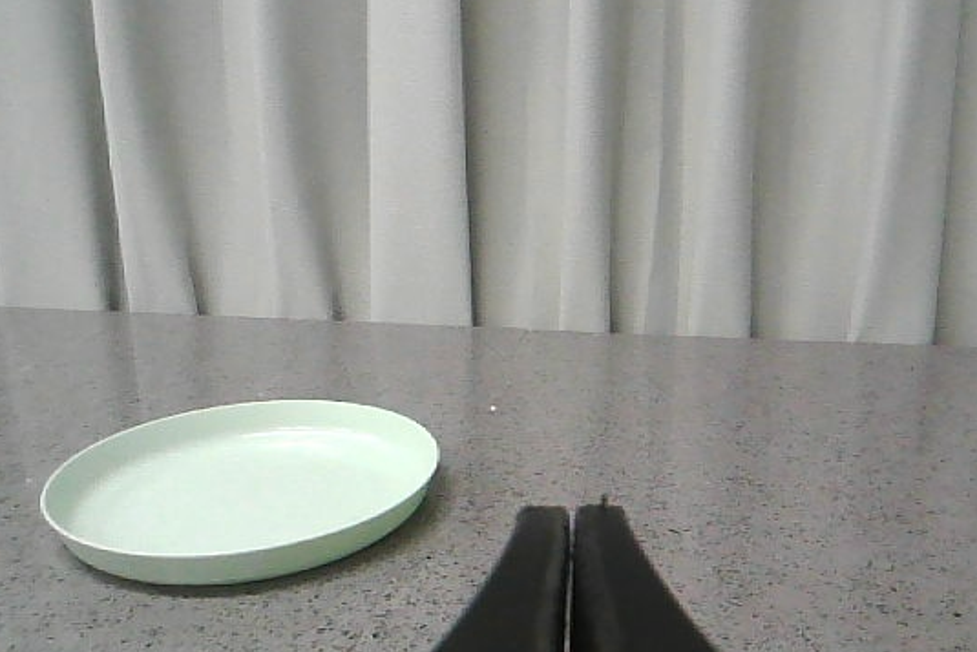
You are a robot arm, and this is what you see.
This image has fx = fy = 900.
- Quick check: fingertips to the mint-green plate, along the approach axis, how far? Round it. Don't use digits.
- twenty-eight centimetres
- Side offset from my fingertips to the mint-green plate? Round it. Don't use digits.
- fifteen centimetres to the left
